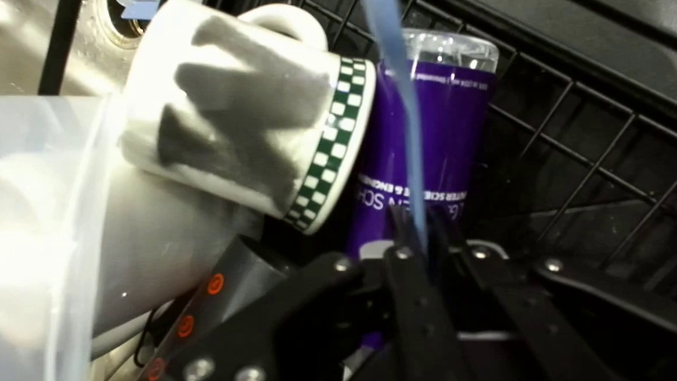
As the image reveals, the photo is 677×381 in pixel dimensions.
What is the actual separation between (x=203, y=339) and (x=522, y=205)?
0.176 meters

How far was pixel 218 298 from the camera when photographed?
0.200 m

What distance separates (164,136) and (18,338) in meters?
0.080

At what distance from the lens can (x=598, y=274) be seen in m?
0.116

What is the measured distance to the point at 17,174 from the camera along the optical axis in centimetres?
16.2

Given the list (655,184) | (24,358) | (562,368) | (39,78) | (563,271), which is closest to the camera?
(562,368)

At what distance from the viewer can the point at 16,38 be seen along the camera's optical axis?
585mm

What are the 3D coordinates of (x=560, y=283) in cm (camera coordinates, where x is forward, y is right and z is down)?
(11.1, 5.8, 2.4)

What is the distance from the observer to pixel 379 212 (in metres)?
0.184

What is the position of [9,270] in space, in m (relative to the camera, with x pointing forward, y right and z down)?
(0.139, -0.106, 0.026)

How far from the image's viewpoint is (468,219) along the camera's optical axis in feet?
0.743

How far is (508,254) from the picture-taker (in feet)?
0.726

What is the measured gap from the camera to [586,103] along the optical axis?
0.642 feet

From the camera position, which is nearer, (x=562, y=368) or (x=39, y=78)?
(x=562, y=368)

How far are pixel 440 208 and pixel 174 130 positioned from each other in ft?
0.339

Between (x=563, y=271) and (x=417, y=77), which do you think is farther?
(x=417, y=77)

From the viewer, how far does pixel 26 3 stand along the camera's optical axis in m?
0.587

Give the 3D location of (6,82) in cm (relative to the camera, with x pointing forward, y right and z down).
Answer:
(48.9, -37.9, -12.3)

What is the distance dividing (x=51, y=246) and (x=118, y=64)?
46.9cm

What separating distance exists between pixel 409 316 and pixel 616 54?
200 mm

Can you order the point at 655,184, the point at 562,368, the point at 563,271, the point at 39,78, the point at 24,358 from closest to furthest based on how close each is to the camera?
1. the point at 562,368
2. the point at 563,271
3. the point at 24,358
4. the point at 655,184
5. the point at 39,78

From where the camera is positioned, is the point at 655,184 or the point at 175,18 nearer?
the point at 175,18
